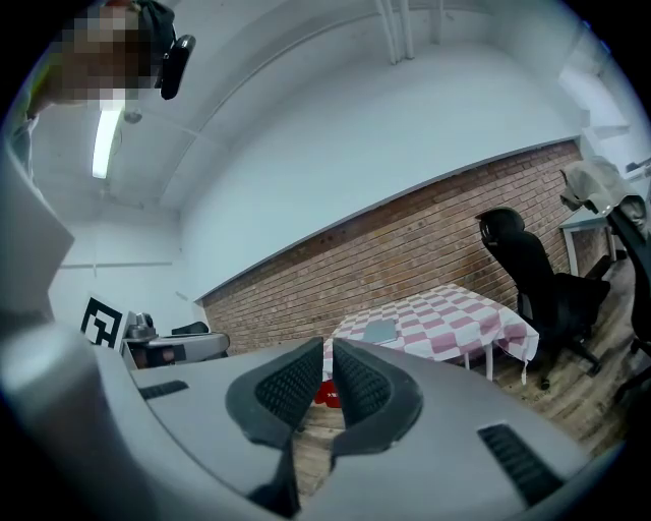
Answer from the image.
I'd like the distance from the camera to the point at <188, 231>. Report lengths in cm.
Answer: 193.2 cm
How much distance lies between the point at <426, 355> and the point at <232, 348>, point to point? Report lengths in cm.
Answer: 232.0 cm
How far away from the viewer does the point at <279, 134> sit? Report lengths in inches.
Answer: 49.3 in
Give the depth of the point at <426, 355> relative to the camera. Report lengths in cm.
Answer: 42.6 cm
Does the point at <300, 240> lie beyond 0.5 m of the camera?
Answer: yep
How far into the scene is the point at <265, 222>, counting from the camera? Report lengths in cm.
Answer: 129.5 cm
